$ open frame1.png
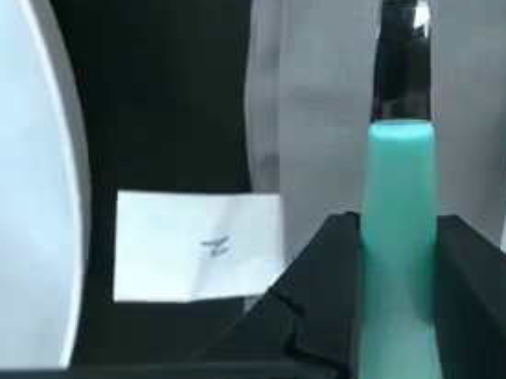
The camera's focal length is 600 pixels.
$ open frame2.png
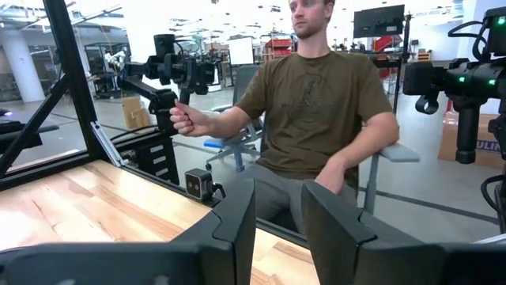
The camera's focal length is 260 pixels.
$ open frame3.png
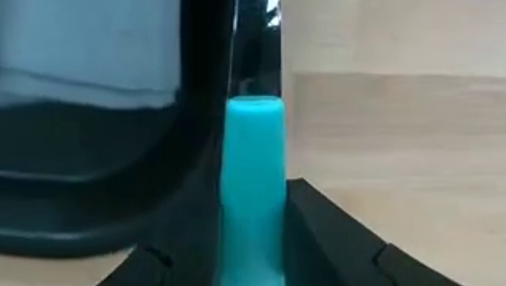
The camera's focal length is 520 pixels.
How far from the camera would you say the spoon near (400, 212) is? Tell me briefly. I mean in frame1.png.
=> About 91 mm.
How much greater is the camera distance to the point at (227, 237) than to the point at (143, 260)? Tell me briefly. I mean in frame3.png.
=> My estimate is 23 mm.
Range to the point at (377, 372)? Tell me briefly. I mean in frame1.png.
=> The camera is 96 mm from the point at (377, 372).
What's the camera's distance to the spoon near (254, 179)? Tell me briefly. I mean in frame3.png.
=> It's about 89 mm away.
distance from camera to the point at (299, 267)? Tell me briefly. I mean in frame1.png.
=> About 84 mm from the camera.
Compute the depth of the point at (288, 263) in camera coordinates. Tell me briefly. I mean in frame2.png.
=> Approximately 324 mm.
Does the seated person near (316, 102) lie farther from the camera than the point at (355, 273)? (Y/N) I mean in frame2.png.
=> Y.
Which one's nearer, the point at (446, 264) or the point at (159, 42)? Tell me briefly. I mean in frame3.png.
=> The nearer one is the point at (159, 42).
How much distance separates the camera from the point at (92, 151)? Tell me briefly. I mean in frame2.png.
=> Around 741 mm.
